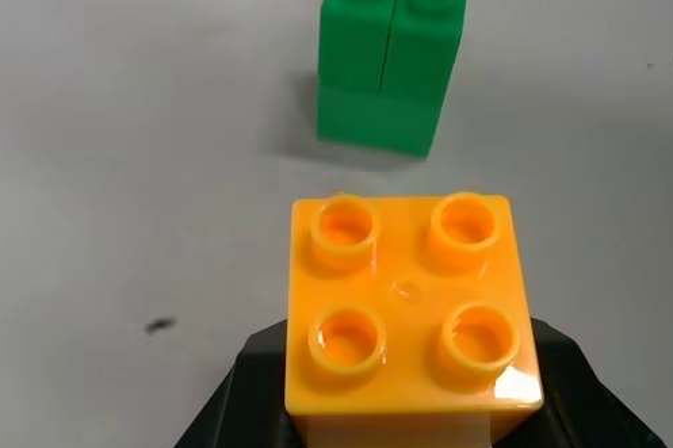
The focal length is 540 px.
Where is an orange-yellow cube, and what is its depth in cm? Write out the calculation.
Pixel: (412, 355)
Opposite edges: (287, 328), (529, 323)
Size in the image = sqrt((529 - 287)^2 + (328 - 323)^2) = 242 px
Actual size ≈ 3.4 cm
Depth = focal length * actual size / size in the image = 540 * 3.4 / 242 = 7.6 cm
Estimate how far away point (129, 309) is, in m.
0.123
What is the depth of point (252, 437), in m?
0.067
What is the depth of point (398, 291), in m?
0.075
